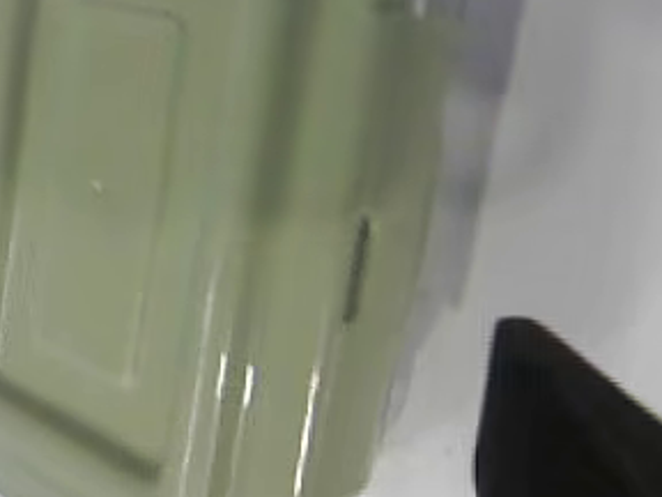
(1) At what distance from the camera does the spot at pixel (x=642, y=33) appear, in millimeters? Roughly is fine. Answer in JSON.
Solution: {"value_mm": 211}
(2) What's the camera depth reading for the spot at pixel (x=539, y=189), in millimeters? Roughly is fine. Answer in JSON.
Solution: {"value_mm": 226}
(3) If I'm looking through this camera, how far away is the spot at pixel (x=102, y=67), in millimeters? Roughly is fine. Answer in JSON.
Solution: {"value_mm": 206}
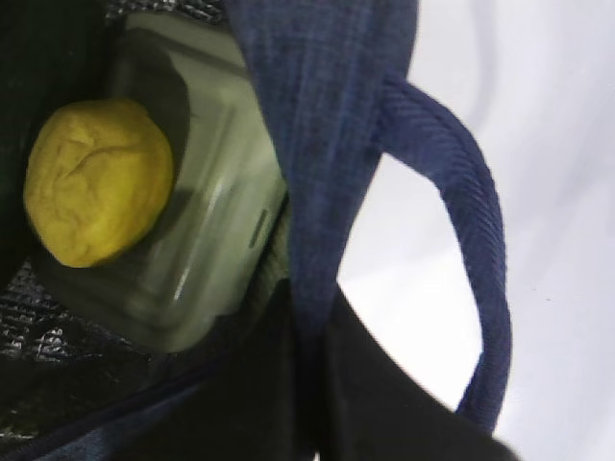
(4) At what distance from the camera does the spot at pixel (x=382, y=219) appear, in millimeters? Roughly is fine. Answer in JSON.
Solution: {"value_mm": 296}
(5) What's the camera depth reading for the spot at pixel (x=550, y=222), in millimeters? Roughly is fine. Answer in JSON.
Solution: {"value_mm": 307}
(6) If I'm looking through this camera, how far away is the spot at pixel (x=559, y=219), in millimeters? Roughly is fine. Answer in JSON.
Solution: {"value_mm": 307}
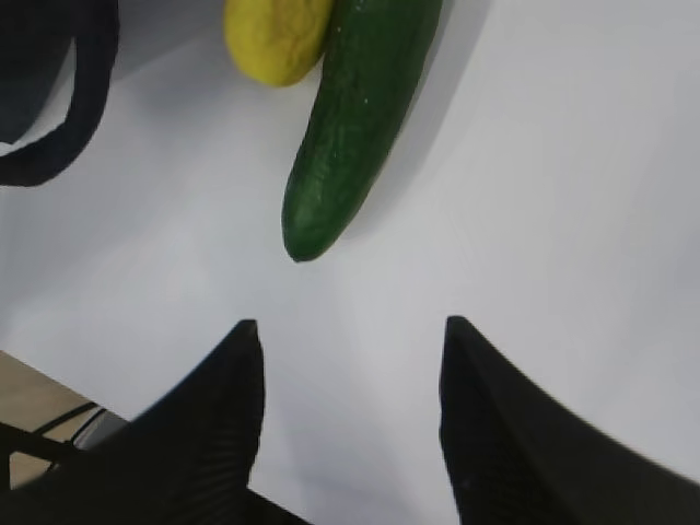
(7) At what distance from the camera does the spot at pixel (x=428, y=198) appear, in millimeters? Roughly is fine. Answer in JSON.
Solution: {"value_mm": 264}
(8) What's the camera depth reading for the spot at pixel (x=156, y=231), in millimeters? Roughly is fine. Answer in JSON.
Solution: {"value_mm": 314}
(9) If I'm looking through this camera, how far away is the spot at pixel (x=222, y=305), in millimeters? Roughly is fine. Answer in JSON.
Solution: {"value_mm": 316}
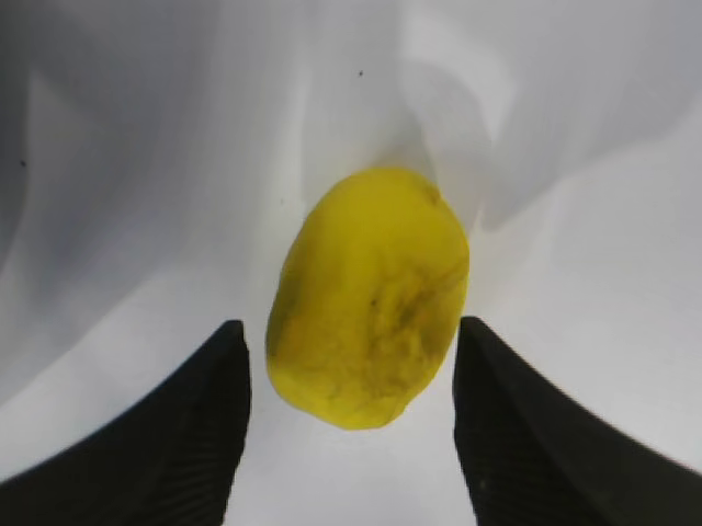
(10) At what distance from the camera does the spot at pixel (x=213, y=136) appear, in millimeters? Roughly is fine. Answer in JSON.
Solution: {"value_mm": 155}
(11) What's the camera depth reading for the spot at pixel (x=620, y=130), in millimeters? Roughly is fine. Answer in JSON.
Solution: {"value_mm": 136}
(12) If I'm looking through this camera, how far away is the spot at pixel (x=357, y=103), in millimeters? Roughly is fine. Answer in JSON.
Solution: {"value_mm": 145}
